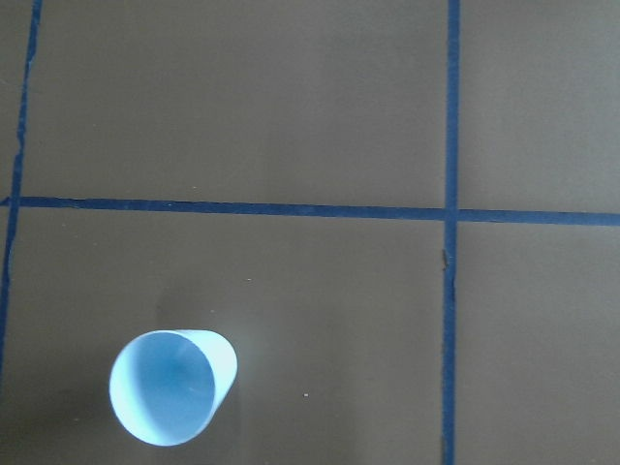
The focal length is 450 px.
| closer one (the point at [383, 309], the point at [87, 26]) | the point at [383, 309] |
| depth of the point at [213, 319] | 391 mm |
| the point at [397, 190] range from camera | 383 mm |
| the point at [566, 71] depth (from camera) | 375 mm |
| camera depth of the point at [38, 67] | 434 mm |
